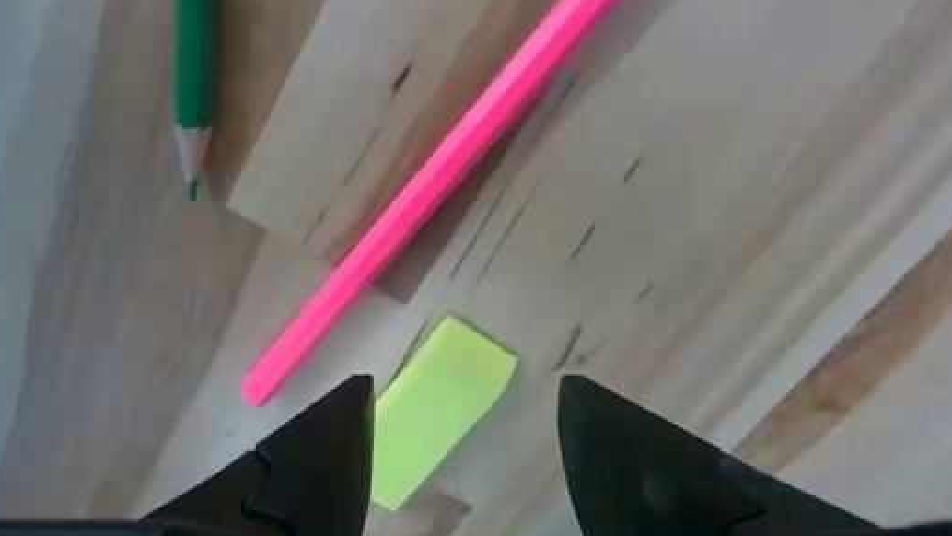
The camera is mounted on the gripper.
**Question:** does the green pencil @ column 197, row 67 fall within 0.06 meters of gripper tips
Write 1 for yes and 0 for no.
**Answer:** 0

**Question:** Would the gripper still be short of the pink pencil @ column 437, row 168 after advancing 0.01 meters in the direction it points? Write 1 for yes and 0 for no.
**Answer:** 1

**Question:** Please give the three-axis offset from the jaws to the yellow eraser @ column 441, row 407. Give it in m. Reply in plain English.
**Answer:** Should be 0.006 meters left, 0.017 meters down and 0.028 meters forward.

**Question:** Is the pink pencil @ column 437, row 168 left or right of the gripper, and by how much in m? Reply in plain English.
**Answer:** About 0.007 meters left, I think.

